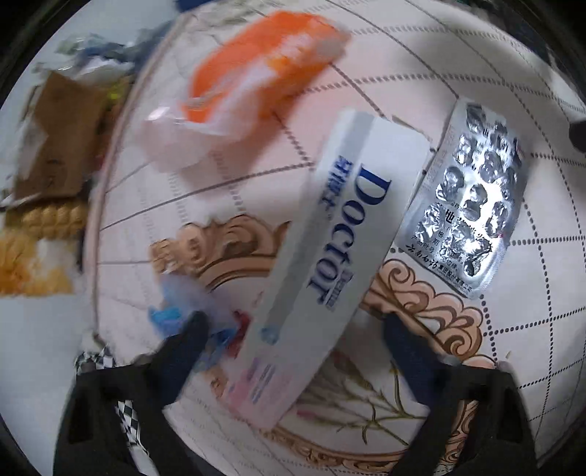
Query: Give the depth of the spot at pixel (x=132, y=146) relative to the camera. [inches] Reply in plain English.
Result: From the lens, the spot at pixel (x=132, y=146) is about 8.1 in away.
Query: Guess how far the spot at pixel (x=154, y=305) is from the lens. [inches] Reply in plain English.
Result: The camera is separated from the spot at pixel (x=154, y=305) by 7.3 in.
Query: From the spot at pixel (x=132, y=146), how far is the spot at pixel (x=259, y=217) (inches)? Reply in plain English.
Result: distance from the spot at pixel (x=132, y=146) to the spot at pixel (x=259, y=217) is roughly 8.9 in
Query: From the spot at pixel (x=388, y=110), how far is the spot at pixel (x=207, y=246) (inches)? Reply in plain English.
Result: In the real scene, the spot at pixel (x=388, y=110) and the spot at pixel (x=207, y=246) are separated by 5.7 in, point to point.
Query: The spot at pixel (x=151, y=301) or the spot at pixel (x=371, y=434), which one's closer? Reply in plain English.
Result: Of the spot at pixel (x=371, y=434) and the spot at pixel (x=151, y=301), the camera is closer to the spot at pixel (x=371, y=434).
Query: How far does the spot at pixel (x=259, y=217) lie from the point of view of this shot (inches)? Reply in plain English.
Result: Measured from the camera, the spot at pixel (x=259, y=217) is 5.2 in away.
